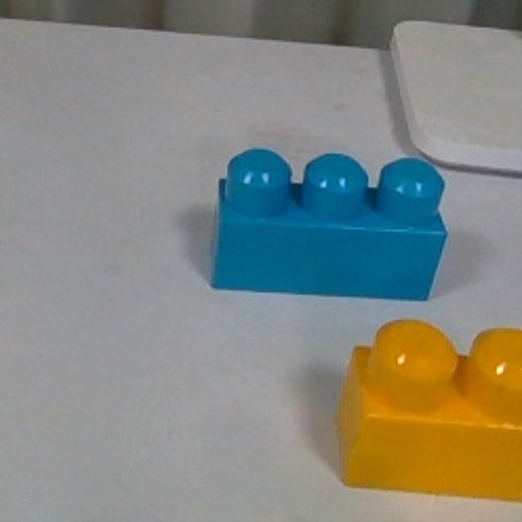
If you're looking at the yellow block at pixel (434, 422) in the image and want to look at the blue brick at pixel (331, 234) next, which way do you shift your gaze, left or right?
left
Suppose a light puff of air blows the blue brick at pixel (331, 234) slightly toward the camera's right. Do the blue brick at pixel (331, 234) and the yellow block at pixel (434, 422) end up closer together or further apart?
closer together
